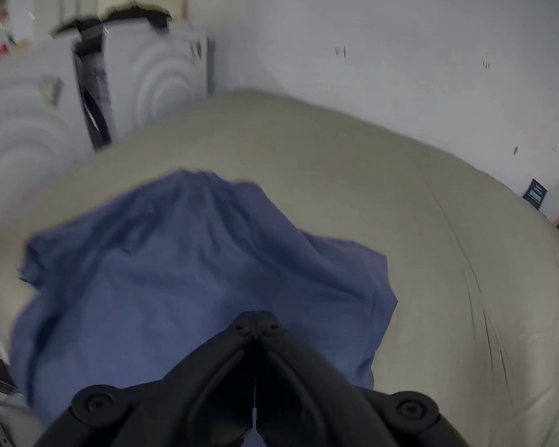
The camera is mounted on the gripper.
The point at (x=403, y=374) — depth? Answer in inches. That's 7.5 in.
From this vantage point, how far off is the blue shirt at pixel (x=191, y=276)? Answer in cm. It's roughly 24.3 cm from the lens.
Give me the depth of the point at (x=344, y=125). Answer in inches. Roughly 28.0 in.
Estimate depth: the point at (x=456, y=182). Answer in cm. Maybe 56.4 cm.
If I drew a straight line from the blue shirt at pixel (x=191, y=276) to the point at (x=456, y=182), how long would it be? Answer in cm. 75.5 cm
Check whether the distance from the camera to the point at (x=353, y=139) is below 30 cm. Nope
